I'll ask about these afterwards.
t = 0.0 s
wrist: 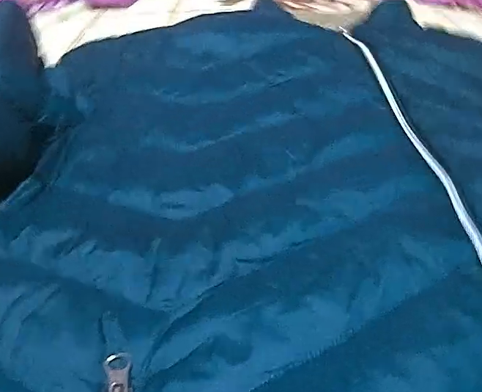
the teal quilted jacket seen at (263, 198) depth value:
24 centimetres.
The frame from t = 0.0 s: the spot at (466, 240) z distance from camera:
22 centimetres.
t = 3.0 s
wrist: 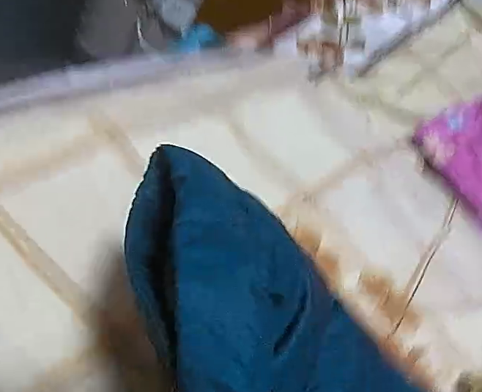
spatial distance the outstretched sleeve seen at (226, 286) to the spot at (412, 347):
23 centimetres.
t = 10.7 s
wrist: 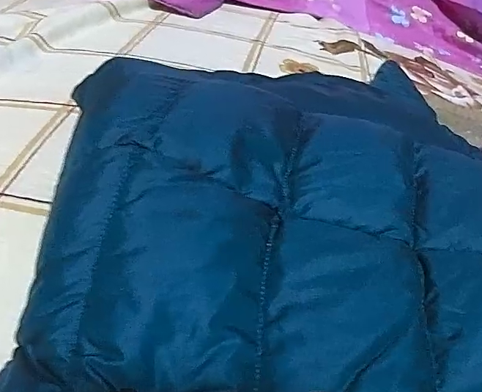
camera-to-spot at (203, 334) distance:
12 centimetres.
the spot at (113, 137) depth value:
17 centimetres.
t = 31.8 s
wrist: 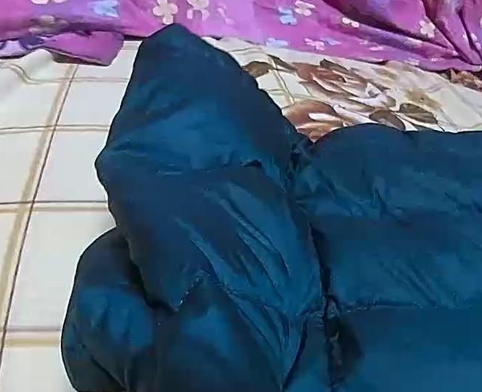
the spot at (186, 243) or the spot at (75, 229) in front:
The spot at (186, 243).
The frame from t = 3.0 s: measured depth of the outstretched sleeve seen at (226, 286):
11 centimetres.
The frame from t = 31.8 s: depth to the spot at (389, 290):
17 centimetres.
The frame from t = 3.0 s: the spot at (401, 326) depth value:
30 centimetres.
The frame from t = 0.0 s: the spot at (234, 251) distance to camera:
21 centimetres.
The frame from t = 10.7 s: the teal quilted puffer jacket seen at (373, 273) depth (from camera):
14 centimetres.
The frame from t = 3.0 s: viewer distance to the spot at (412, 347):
29 centimetres.
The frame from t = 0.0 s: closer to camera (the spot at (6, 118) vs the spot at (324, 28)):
The spot at (6, 118).
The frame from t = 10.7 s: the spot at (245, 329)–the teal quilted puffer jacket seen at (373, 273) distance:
5 centimetres.
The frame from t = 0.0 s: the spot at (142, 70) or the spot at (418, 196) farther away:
The spot at (142, 70).
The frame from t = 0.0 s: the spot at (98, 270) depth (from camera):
20 centimetres.
